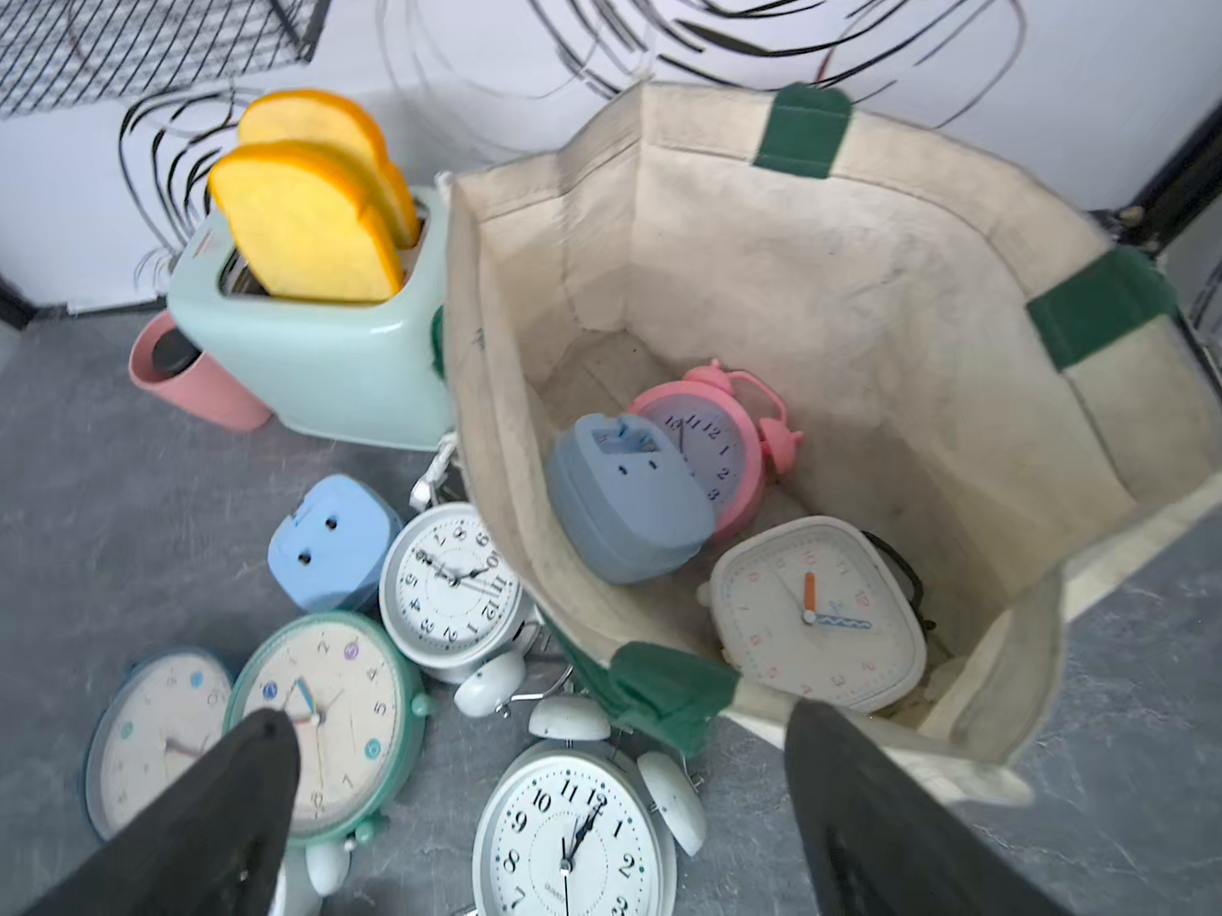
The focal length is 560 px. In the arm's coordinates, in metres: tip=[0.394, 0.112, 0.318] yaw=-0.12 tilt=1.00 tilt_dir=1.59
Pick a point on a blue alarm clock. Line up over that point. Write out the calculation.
Blue alarm clock: pixel (332, 539)
Where the gripper would land: (643, 754)
Gap right in the picture ≈ -0.221 m
Gap up in the picture ≈ 0.131 m
Picture right, in the arm's axes = (cos(yaw), sin(yaw)) = (cos(-0.12), sin(-0.12)) = (0.993, -0.120)
Picture up, in the arm's axes = (-sin(yaw), cos(yaw)) = (0.120, 0.993)
Move = gap right × picture right + gap up × picture up = -0.221 × (0.993, -0.120) + 0.131 × (0.120, 0.993) = (-0.204, 0.157) m
Goal = tip + move = (0.394, 0.112) + (-0.204, 0.157) = (0.190, 0.269) m
Length of the move = √((-0.204)² + 0.157²) = 0.257 m
Lined up already (within 0.02 m)? 0.257 ≥ 0.02, so no
